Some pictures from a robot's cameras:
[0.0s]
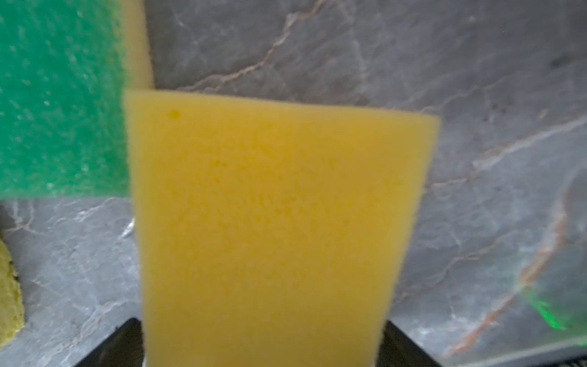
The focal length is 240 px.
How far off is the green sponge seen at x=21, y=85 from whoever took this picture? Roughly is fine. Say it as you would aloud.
five centimetres
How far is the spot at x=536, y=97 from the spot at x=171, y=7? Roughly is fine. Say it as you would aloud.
twelve centimetres
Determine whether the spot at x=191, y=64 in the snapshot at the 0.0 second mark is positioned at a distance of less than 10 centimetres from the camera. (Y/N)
Y
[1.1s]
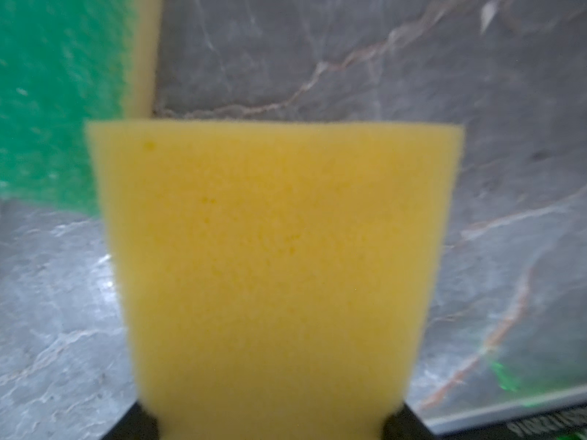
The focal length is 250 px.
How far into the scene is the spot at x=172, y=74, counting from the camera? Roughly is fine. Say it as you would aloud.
seven centimetres
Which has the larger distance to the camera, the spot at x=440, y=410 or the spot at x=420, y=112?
the spot at x=440, y=410
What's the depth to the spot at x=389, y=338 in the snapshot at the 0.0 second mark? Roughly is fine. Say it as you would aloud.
nine centimetres
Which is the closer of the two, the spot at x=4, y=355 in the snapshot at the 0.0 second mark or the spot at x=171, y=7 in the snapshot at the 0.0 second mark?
the spot at x=171, y=7 in the snapshot at the 0.0 second mark
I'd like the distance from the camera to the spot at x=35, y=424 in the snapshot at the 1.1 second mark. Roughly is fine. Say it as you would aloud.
nine centimetres
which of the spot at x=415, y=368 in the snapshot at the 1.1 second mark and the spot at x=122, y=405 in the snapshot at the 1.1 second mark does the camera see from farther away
the spot at x=415, y=368 in the snapshot at the 1.1 second mark
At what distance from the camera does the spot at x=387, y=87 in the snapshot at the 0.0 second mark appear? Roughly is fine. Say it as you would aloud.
nine centimetres
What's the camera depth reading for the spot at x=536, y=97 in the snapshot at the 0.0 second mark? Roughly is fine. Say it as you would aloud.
nine centimetres
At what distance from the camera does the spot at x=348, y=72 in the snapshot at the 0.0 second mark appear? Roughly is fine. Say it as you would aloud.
eight centimetres
